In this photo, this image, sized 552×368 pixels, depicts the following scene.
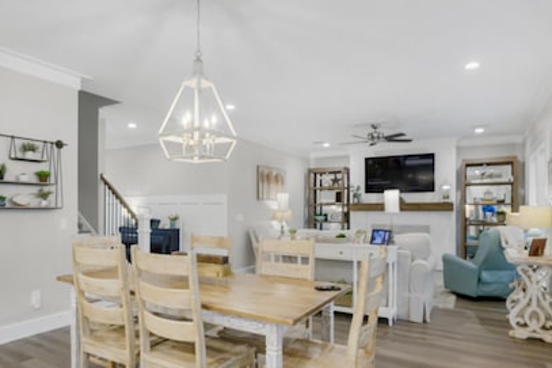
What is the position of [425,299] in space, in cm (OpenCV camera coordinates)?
(162, 128, 450)

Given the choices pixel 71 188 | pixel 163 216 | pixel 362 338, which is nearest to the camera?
pixel 362 338

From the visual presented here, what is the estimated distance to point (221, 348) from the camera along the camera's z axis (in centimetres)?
224

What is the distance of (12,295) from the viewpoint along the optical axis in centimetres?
353

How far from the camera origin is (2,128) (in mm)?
3542

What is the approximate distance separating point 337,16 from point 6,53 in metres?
2.89

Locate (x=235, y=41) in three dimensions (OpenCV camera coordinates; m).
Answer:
(-0.36, -1.21, 3.53)

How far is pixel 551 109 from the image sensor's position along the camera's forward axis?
16.8 feet

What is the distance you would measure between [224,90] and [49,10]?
2.24 metres

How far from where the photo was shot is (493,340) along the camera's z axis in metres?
3.98

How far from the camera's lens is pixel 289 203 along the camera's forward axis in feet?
32.8

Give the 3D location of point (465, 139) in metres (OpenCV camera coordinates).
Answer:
(3.85, -0.88, 8.71)

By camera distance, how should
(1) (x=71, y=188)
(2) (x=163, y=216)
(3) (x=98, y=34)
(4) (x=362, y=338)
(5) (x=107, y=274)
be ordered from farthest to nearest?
(2) (x=163, y=216), (1) (x=71, y=188), (3) (x=98, y=34), (5) (x=107, y=274), (4) (x=362, y=338)

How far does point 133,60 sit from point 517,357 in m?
4.37

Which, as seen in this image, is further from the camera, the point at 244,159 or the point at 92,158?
the point at 244,159

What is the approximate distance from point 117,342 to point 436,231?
7.35 meters

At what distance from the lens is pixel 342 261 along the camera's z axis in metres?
4.76

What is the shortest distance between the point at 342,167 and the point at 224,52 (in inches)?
292

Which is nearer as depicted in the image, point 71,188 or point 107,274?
point 107,274

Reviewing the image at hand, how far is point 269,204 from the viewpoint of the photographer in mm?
8855

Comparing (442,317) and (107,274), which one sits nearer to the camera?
(107,274)

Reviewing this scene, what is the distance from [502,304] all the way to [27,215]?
230 inches

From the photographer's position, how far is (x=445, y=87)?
5006mm
